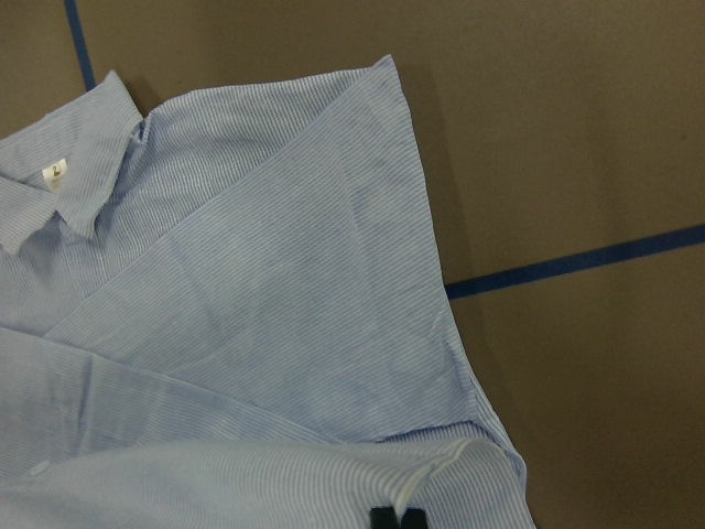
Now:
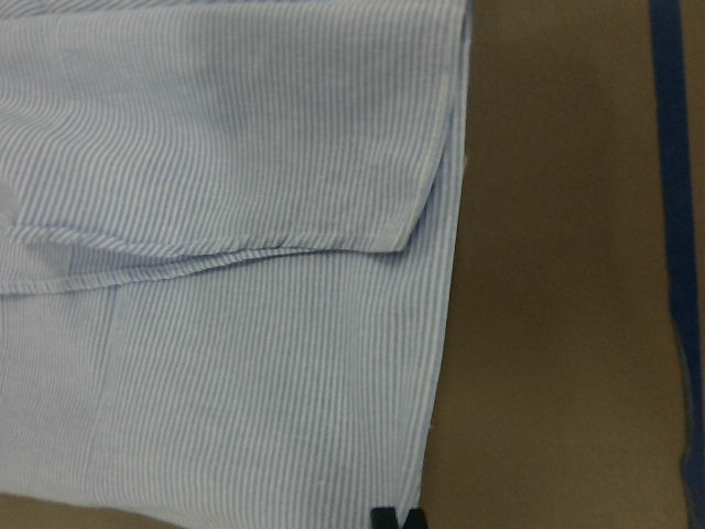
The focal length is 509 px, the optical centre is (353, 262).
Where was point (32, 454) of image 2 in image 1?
out of view
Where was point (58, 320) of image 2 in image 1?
out of view
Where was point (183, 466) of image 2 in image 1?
out of view
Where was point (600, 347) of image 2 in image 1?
out of view
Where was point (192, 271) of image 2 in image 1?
out of view
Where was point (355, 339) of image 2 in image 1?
out of view
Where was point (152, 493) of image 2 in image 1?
out of view
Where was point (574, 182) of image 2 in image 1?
out of view
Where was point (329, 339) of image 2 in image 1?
out of view
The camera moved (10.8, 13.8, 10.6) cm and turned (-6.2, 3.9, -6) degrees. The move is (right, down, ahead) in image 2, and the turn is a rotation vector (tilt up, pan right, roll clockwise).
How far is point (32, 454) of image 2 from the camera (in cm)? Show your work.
In image 1: out of view, so can't triangulate
Depth by eye ≈ 24.9 cm
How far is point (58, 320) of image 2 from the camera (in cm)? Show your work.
In image 1: out of view, so can't triangulate
Depth by eye ≈ 24.7 cm
